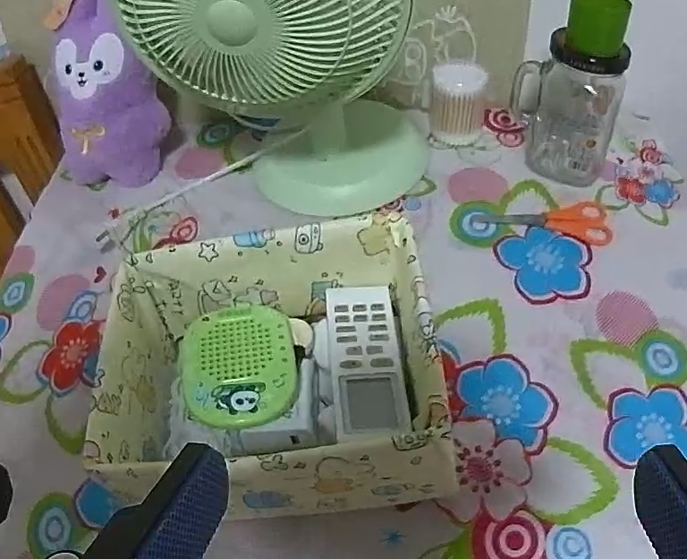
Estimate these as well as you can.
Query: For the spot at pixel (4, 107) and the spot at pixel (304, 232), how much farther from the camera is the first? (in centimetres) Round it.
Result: 19cm.
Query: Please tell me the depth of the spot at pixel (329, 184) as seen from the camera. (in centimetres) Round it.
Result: 50cm.
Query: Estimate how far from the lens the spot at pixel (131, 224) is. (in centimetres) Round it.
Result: 52cm.
